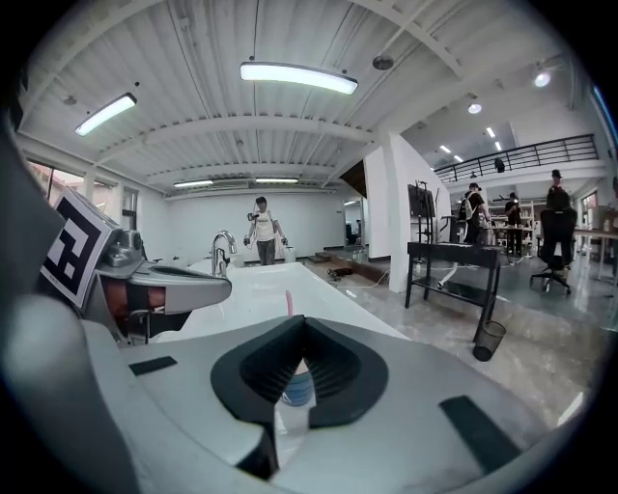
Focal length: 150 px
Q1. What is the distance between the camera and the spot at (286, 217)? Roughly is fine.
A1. The depth is 448 cm.

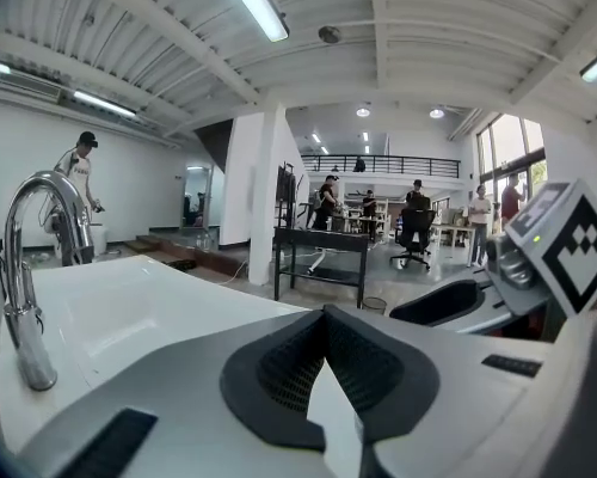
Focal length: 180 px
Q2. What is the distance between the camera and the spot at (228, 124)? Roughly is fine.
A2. The depth is 281 cm.

